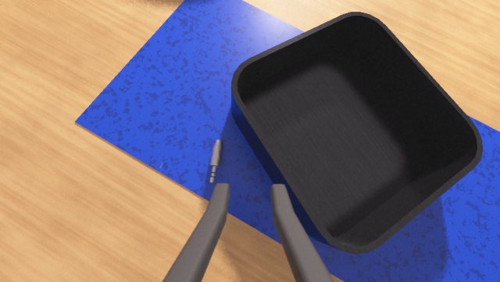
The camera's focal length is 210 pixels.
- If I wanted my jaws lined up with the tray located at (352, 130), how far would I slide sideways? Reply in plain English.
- The off-center distance of the tray located at (352, 130) from the gripper centerline is 0.098 m right.
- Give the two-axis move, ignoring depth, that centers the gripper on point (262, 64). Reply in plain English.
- To point right at point (262, 64), I need to shift 0.009 m right and 0.052 m up.
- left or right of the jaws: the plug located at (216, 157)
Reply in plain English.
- From the hand's current position, the plug located at (216, 157) is to the left.
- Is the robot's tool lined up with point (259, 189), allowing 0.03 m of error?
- No.
